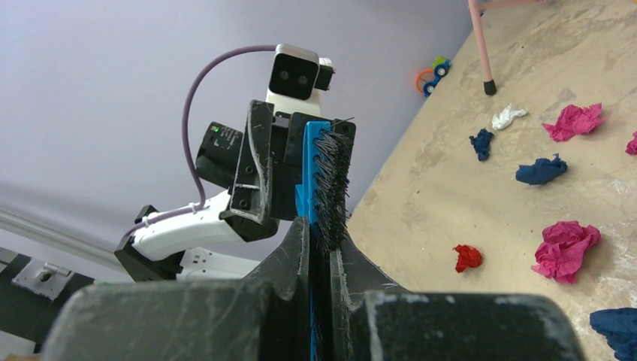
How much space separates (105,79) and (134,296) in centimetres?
82.1

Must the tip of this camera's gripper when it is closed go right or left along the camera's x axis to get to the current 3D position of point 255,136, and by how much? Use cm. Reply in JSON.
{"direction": "left", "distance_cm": 5.6}

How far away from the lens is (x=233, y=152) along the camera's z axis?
357 millimetres

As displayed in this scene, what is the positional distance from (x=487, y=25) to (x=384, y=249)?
1.818 feet

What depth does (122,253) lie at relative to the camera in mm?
483

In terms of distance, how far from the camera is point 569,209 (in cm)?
39.2

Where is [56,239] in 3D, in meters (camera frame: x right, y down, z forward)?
(-0.622, 0.126, 0.748)

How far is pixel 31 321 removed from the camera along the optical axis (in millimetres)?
979

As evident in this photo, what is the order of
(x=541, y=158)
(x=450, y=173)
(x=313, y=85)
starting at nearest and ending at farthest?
(x=313, y=85) → (x=541, y=158) → (x=450, y=173)

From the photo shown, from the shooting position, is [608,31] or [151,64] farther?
[151,64]

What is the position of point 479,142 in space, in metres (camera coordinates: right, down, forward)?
(0.264, -0.072, 0.553)

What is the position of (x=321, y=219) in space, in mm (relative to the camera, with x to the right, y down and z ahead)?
(-1, 11, 103)

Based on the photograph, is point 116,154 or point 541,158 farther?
point 116,154

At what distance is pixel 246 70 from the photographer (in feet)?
2.423

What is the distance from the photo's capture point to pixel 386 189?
0.763m

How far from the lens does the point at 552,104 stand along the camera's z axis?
0.485 meters

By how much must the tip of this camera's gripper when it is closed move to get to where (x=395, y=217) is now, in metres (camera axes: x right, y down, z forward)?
(0.150, 0.042, 0.534)

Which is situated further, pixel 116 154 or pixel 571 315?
pixel 116 154

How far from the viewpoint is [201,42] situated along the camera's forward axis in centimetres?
70.2

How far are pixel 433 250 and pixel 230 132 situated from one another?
382 mm

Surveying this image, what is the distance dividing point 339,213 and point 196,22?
29.10 inches

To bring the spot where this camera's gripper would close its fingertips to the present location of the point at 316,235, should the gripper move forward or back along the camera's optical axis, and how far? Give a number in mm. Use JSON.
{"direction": "back", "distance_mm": 43}

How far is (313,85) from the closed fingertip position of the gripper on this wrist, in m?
0.203

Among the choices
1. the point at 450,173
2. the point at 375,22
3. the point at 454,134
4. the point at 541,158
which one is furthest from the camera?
the point at 375,22

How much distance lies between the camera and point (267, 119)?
282 millimetres

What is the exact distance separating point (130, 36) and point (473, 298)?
827 mm

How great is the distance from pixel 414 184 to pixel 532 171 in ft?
0.895
